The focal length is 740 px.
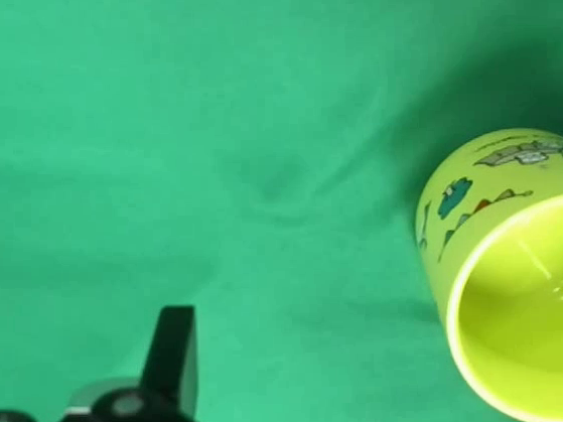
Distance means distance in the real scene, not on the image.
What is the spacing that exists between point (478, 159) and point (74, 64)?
0.570ft

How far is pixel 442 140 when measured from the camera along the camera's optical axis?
322mm

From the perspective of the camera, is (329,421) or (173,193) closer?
(173,193)

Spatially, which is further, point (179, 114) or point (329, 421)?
point (329, 421)

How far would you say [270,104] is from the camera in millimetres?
321

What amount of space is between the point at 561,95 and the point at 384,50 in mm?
76

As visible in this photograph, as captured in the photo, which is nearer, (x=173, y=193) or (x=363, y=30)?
(x=363, y=30)

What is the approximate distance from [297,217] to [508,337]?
10.4 cm

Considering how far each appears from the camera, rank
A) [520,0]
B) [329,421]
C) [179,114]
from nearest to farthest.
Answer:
[520,0]
[179,114]
[329,421]

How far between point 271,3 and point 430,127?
3.35 inches

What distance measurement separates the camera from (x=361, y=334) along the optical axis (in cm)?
35.4

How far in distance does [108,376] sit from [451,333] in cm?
19.6

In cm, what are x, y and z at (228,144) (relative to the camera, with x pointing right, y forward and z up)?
(-2.4, 32.8, 2.9)

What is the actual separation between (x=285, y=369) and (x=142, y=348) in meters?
0.072

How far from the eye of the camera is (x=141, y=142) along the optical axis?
32.9cm

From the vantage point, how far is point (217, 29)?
312mm

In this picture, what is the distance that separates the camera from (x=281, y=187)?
0.333m

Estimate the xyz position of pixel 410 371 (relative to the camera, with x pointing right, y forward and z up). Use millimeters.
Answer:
(63, 359, -78)

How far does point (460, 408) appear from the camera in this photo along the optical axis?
1.195 feet

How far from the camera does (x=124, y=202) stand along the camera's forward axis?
33.9cm

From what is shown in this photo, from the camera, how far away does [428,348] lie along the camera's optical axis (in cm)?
35.5

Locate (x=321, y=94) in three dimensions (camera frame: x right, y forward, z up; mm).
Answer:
(17, 318, 50)

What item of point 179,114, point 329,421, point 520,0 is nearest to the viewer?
point 520,0
